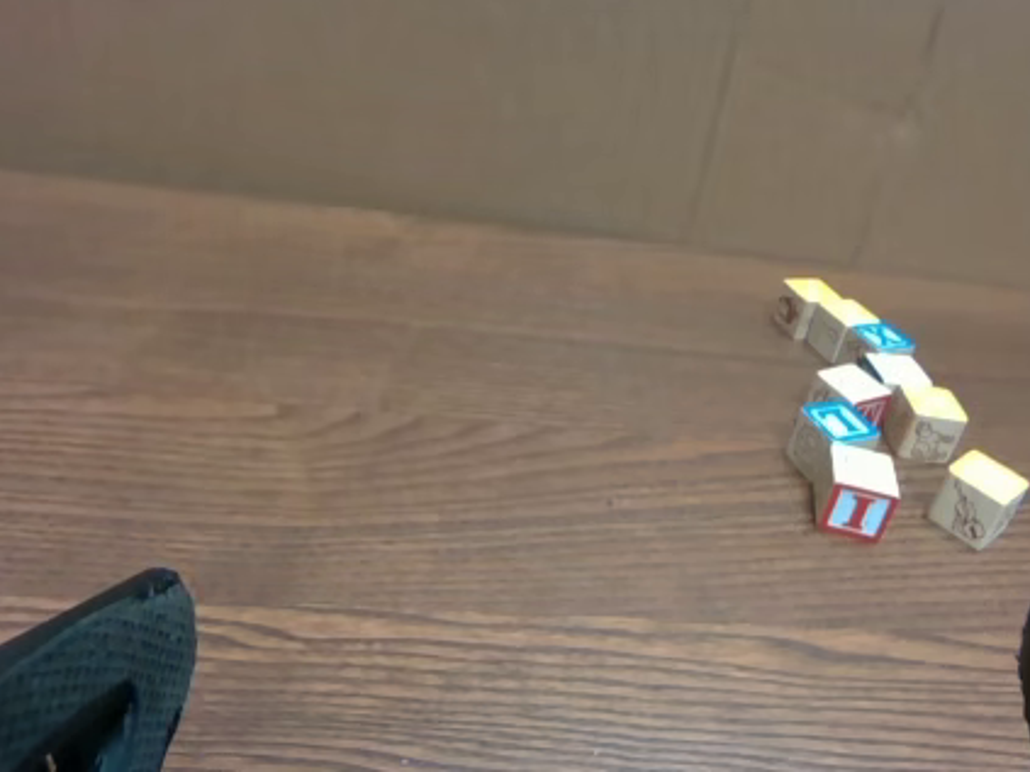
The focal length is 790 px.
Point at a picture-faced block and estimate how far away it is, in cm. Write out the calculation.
Position in the image: (926, 422)
Edges: (925, 388), (925, 461)
Apparent size = 461 - 388 = 73 px
True size: about 3.9 cm
Distance = focal length * true size / apparent size = 790 * 3.9 / 73 = 42.2 cm
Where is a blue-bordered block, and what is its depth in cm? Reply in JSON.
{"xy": [882, 337], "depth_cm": 48.4}
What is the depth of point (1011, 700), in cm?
30.2
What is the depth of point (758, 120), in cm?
59.3
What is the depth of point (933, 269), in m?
0.670
